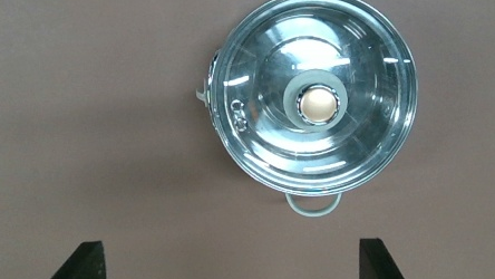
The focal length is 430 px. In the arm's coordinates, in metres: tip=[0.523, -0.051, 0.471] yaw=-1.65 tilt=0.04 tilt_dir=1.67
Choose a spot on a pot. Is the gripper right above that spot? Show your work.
Pot: pixel (309, 94)
Going straight down, the gripper lands at: (261, 95)
Offset right in the picture ~ 0.054 m
Offset up in the picture ~ 0.018 m
Picture right, in the arm's axes = (cos(yaw), sin(yaw)) = (cos(-1.65), sin(-1.65)) = (-0.079, -0.997)
Picture up, in the arm's axes = (-sin(yaw), cos(yaw)) = (0.997, -0.079)
Move = offset right * picture right + offset up * picture up = 0.054 * (-0.079, -0.997) + 0.018 * (0.997, -0.079) = (0.014, -0.055) m
Goal = tip + move = (0.523, -0.051) + (0.014, -0.055) = (0.537, -0.106) m
Distance to move = sqrt(0.014**2 + (-0.055)**2) = 0.057 m
Lined up (within 0.02 m)? 0.057 >= 0.02, so no
